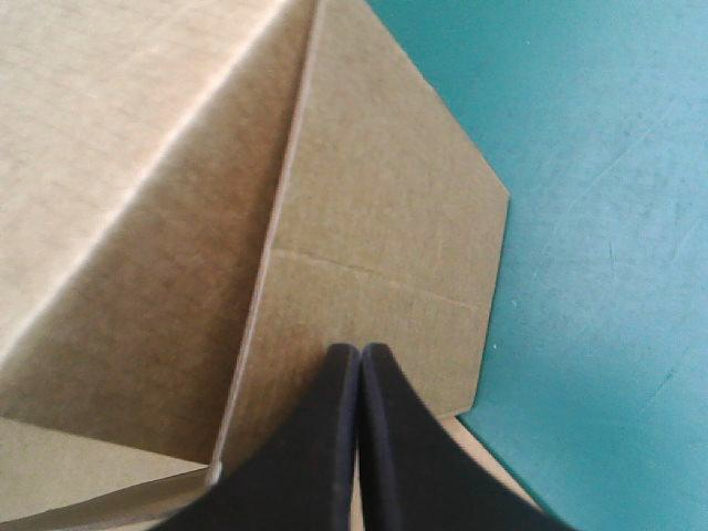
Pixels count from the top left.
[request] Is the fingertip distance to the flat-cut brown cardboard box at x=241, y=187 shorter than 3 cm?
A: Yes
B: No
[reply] B
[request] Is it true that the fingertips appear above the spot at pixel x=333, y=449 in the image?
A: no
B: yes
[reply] B
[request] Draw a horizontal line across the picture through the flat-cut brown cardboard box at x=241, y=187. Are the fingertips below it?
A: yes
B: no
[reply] A
